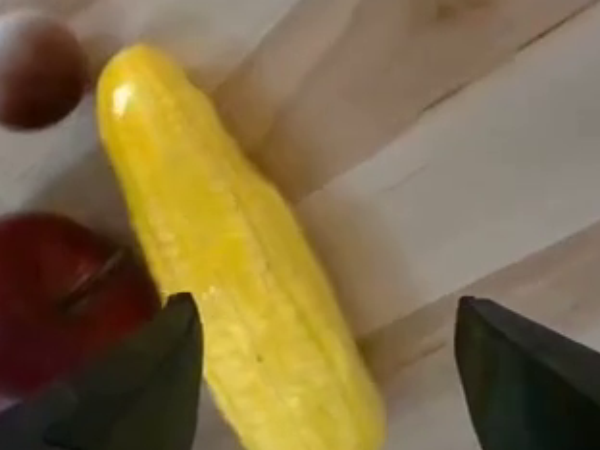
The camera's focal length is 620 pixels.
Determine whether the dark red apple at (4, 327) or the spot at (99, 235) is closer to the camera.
dark red apple at (4, 327)
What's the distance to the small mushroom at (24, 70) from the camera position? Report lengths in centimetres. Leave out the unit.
14.5
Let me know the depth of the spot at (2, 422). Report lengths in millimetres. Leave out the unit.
63
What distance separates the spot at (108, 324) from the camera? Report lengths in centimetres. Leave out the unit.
15.7
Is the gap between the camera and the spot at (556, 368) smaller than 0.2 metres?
yes
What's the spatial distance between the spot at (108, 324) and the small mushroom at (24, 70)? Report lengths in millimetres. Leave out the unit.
66
